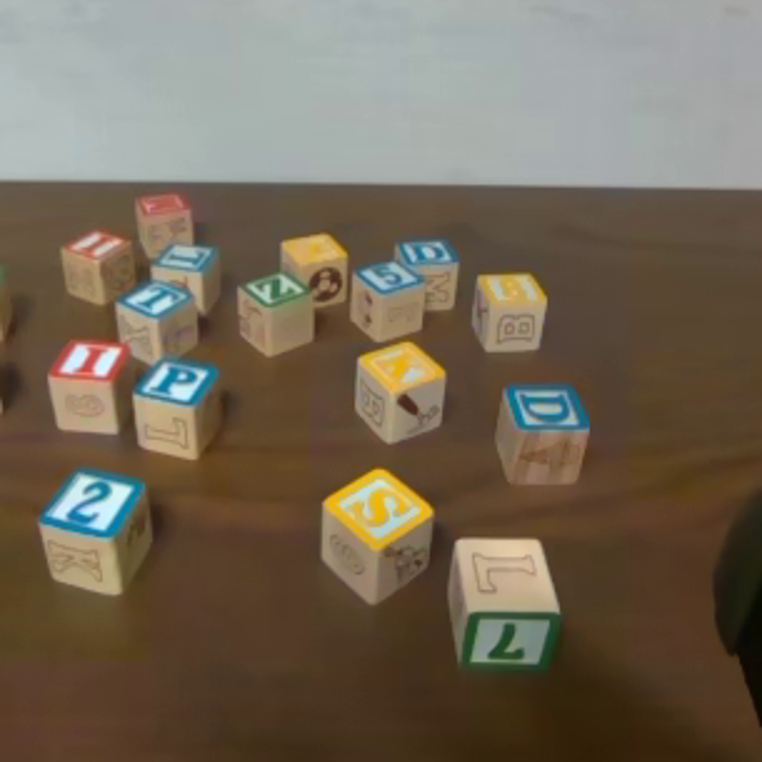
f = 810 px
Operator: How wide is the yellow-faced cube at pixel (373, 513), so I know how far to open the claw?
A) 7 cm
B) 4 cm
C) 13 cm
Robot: B) 4 cm
